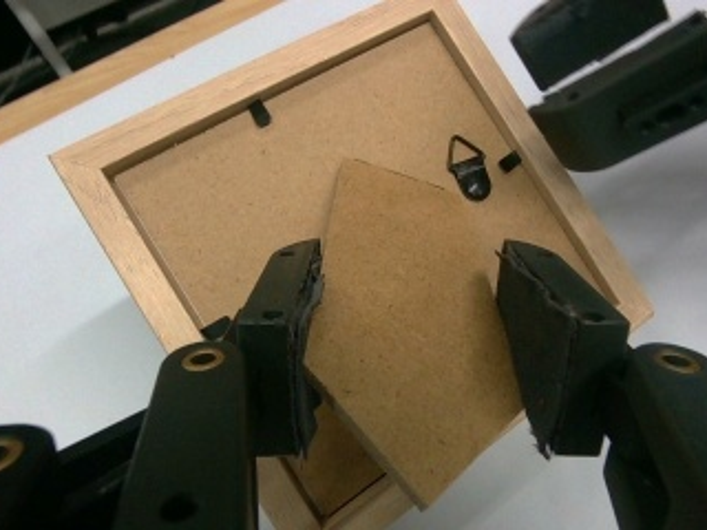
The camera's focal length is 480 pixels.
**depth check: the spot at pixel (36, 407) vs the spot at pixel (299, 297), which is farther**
The spot at pixel (36, 407) is further away.

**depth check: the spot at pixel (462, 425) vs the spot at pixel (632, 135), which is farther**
The spot at pixel (632, 135) is further away.

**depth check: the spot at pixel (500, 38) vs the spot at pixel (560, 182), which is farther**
The spot at pixel (500, 38) is further away.

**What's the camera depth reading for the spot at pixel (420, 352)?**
Looks like 8.7 centimetres.

